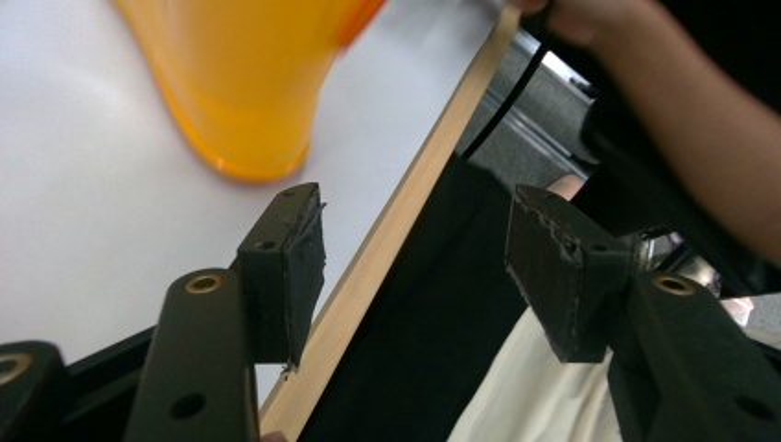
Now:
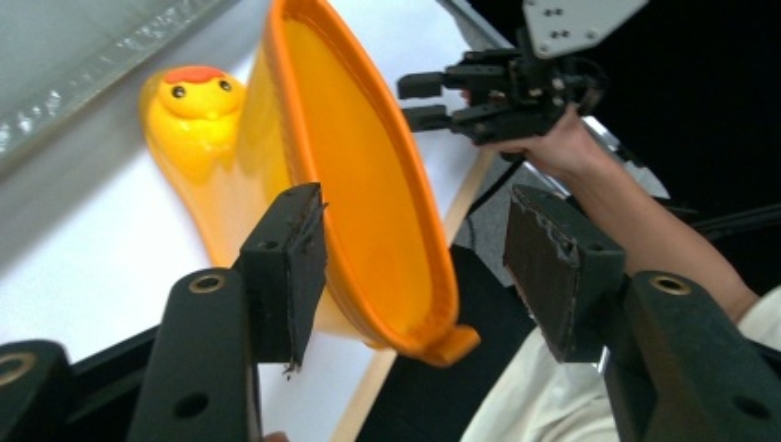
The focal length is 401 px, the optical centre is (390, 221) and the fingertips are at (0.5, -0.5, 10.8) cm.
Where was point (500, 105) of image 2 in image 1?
out of view
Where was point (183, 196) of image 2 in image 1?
[122, 5]
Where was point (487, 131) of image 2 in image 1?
out of view
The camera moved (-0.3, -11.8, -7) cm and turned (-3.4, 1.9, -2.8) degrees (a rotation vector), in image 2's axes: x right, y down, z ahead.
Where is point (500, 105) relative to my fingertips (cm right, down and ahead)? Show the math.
Match in image 1: out of view, so can't triangulate
Depth by eye ≈ 32.2 cm
Right of the camera = (x - centre x) · depth / focal length = (500 - 390) · 32.2 / 401 = 8.8 cm
Down from the camera = (y - centre y) · depth / focal length = (105 - 221) · 32.2 / 401 = -9.3 cm
Offset = (right, down, depth) - fingertips = (8.8, -9.3, 32.2) - (0.5, -0.5, 10.8) = (8.3, -8.8, 21.4) cm
Between the fingers? no
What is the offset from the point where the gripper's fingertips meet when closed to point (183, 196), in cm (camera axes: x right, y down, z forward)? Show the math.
Match in image 1: (122, 5)
Lens distortion: small
Without the rotation = (122, 5) rotated by (3.4, -1.9, 2.8) degrees = (104, -46)
Shift in y = -46 - 196 = -242 px
Pixels from centre = -46 - 221 = -267 px
Depth = (focal length · move down - pixels from centre · move ahead) / shift = (401 · (-11.8) - (-267) · (-7)) / (-242) = (-4731.8 - 1869) / (-242) = -6600.8 / (-242) = 27.3 cm
Right of the camera = (x - centre x) · depth / focal length = (183 - 390) · 27.3 / 401 = -14.1 cm
Down from the camera = (y - centre y) · depth / focal length = (196 - 221) · 27.3 / 401 = -1.7 cm
Offset = (right, down, depth) - fingertips = (-14.1, -1.7, 27.3) - (0.5, -0.5, 10.8) = (-14.6, -1.2, 16.5) cm
Between the fingers? no
